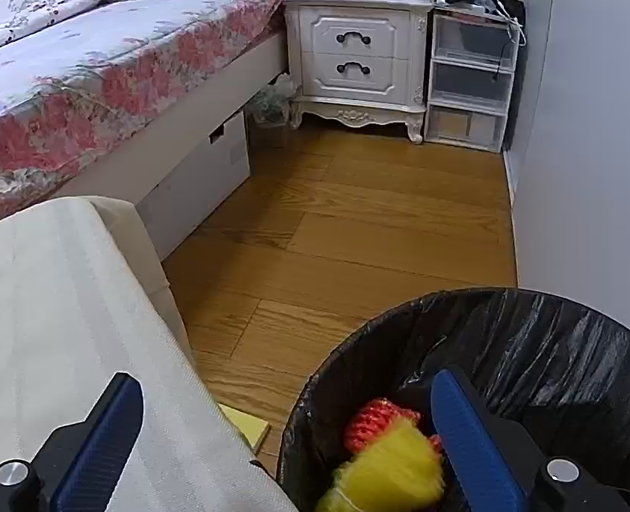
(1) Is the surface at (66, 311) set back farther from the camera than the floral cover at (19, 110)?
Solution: no
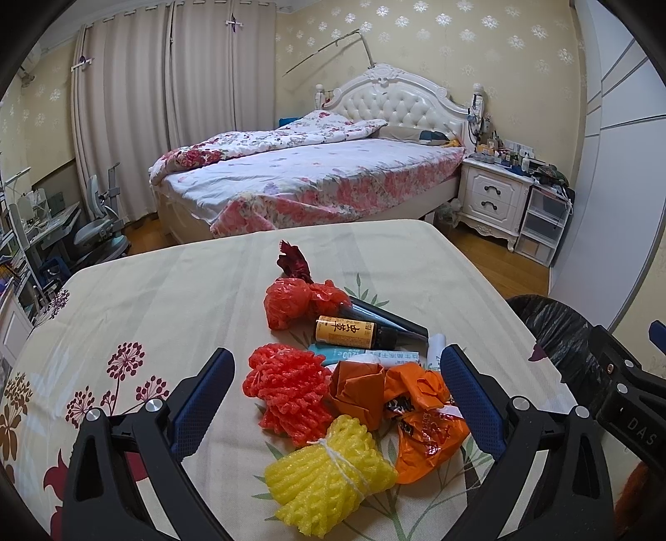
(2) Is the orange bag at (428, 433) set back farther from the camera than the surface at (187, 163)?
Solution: no
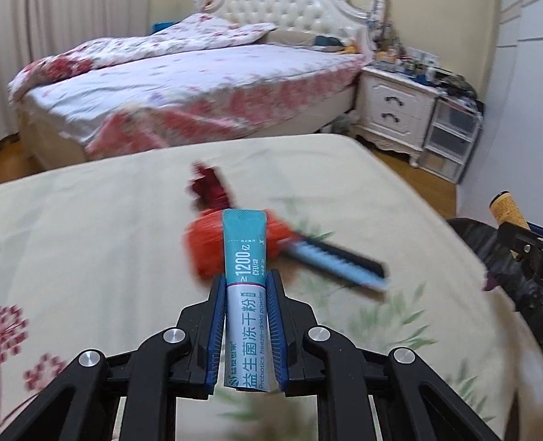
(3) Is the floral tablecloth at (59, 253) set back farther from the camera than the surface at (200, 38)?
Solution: no
